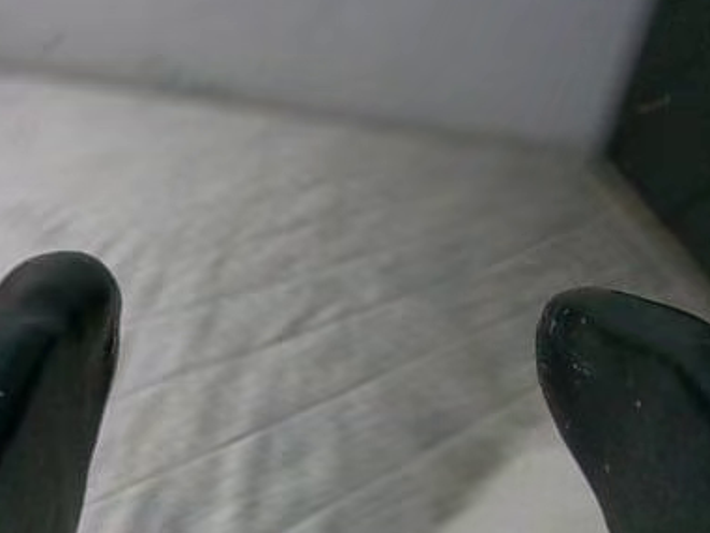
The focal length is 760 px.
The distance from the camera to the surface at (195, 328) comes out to 795 millimeters.
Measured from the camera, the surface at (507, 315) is 931 millimeters away.
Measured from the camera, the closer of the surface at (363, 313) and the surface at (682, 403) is the surface at (682, 403).
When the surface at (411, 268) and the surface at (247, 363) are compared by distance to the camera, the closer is the surface at (247, 363).
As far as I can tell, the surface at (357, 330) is 848 millimeters from the camera.
